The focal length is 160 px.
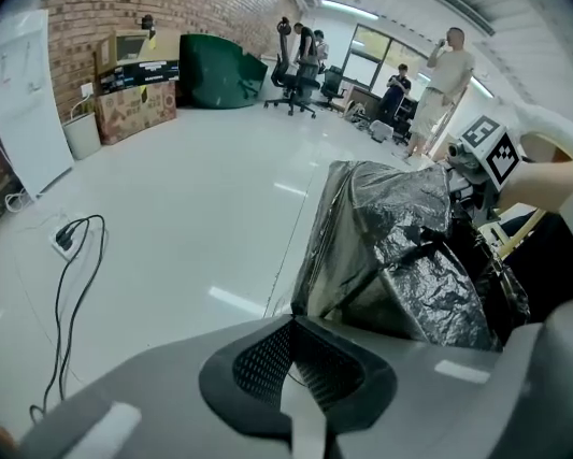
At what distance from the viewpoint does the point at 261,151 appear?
0.85 meters

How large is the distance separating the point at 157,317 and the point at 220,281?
0.510ft

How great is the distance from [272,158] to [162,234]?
62.7 cm

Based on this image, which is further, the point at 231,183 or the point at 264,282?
the point at 231,183

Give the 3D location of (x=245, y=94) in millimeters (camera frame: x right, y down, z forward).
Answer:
(-475, -1569, 1553)

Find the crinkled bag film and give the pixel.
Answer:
(397, 248)

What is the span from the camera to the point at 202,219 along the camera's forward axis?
44.3 centimetres

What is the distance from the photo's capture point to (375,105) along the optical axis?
2873 millimetres

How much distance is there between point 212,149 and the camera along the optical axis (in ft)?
2.47

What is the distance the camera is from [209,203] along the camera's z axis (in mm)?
492

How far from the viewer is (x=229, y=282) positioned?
341 millimetres

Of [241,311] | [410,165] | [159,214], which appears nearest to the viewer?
[241,311]

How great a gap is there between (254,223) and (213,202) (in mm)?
157

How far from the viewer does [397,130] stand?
3.03m

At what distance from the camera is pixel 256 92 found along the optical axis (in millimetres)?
1750

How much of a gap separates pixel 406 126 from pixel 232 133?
3950 millimetres

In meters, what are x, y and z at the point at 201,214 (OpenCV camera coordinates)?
(-0.254, -0.047, 0.455)

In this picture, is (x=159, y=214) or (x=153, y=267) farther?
(x=159, y=214)
